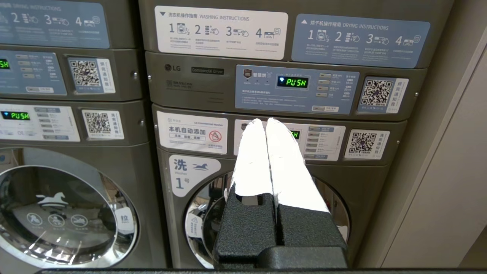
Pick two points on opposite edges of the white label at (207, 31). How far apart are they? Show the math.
Actual size ~ 28.2 cm
Edges: (156, 28), (286, 36)
Apparent size = sqrt((286 - 156)**2 + (36 - 28)**2) = 130 px
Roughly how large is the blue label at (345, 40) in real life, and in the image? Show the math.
Actual size ~ 28.5 cm
Edges: (293, 37), (423, 45)
Apparent size = sqrt((423 - 293)**2 + (45 - 37)**2) = 130 px
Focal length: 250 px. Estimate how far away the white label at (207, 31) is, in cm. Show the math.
Depth = focal length * actual size / apparent size = 250 * 28.2 / 130 = 54.2 cm
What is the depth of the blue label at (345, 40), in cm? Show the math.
Depth = focal length * actual size / apparent size = 250 * 28.5 / 130 = 54.8 cm
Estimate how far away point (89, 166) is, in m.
0.737
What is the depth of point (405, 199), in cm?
74.0
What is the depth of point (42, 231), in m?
0.864
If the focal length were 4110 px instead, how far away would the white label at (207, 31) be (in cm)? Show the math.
Depth = focal length * actual size / apparent size = 4110 * 28.2 / 130 = 891.6 cm
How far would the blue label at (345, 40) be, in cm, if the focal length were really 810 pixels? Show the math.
Depth = focal length * actual size / apparent size = 810 * 28.5 / 130 = 177.6 cm
